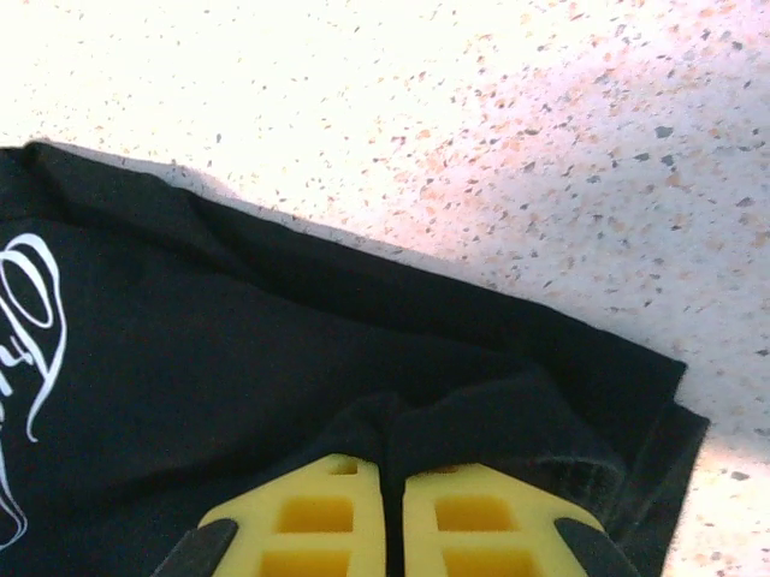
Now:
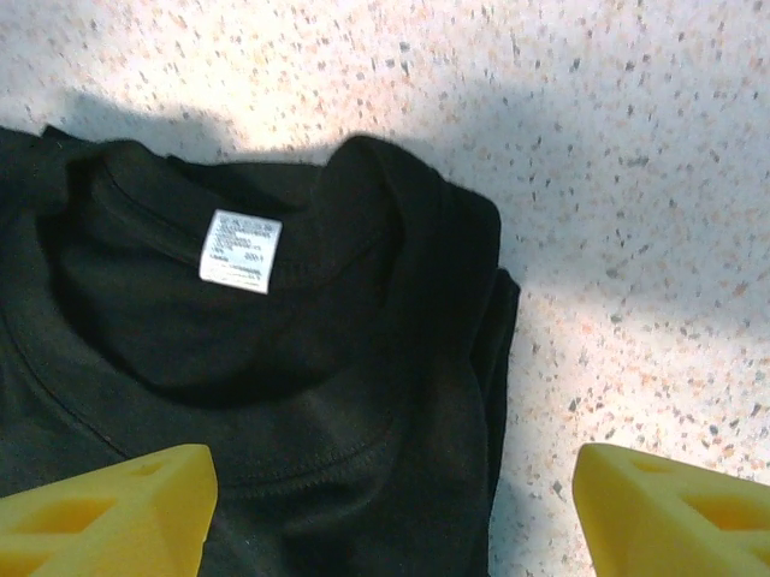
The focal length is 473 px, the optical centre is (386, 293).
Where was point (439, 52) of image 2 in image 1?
[729, 134]
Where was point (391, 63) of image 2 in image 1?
[644, 156]
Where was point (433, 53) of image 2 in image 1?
[717, 137]
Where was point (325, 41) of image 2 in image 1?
[531, 132]
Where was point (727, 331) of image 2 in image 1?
out of view
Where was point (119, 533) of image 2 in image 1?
on the gripper
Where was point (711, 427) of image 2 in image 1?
out of view
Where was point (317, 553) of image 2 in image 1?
out of view
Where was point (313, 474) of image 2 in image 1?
out of view
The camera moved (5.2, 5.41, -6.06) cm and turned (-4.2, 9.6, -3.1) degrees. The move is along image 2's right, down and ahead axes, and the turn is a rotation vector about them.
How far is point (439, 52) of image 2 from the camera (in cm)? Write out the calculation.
Same point in image 1: (729, 134)
Lens distortion: small
With the camera's turn undone = (729, 134) rotated by (4.2, -9.6, 3.1) degrees = (635, 128)
Parallax in x = 635 - 439 = 196 px
Pixels from centre = 635 - 386 = 249 px
Depth = (focal length * move right - pixels from centre * move ahead) / parallax = (473 * 5.2 - 249 * (-6.06)) / 196 = (2459.6 - (-1508.94)) / 196 = 3968.54 / 196 = 20.2 cm
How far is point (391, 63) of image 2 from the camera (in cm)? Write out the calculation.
Same point in image 1: (644, 156)
Lens distortion: small
With the camera's turn undone = (644, 156) rotated by (4.2, -9.6, 3.1) degrees = (561, 141)
Parallax in x = 561 - 391 = 170 px
Pixels from centre = 561 - 386 = 175 px
Depth = (focal length * move right - pixels from centre * move ahead) / parallax = (473 * 5.2 - 175 * (-6.06)) / 170 = (2459.6 - (-1060.5)) / 170 = 3520.1 / 170 = 20.7 cm
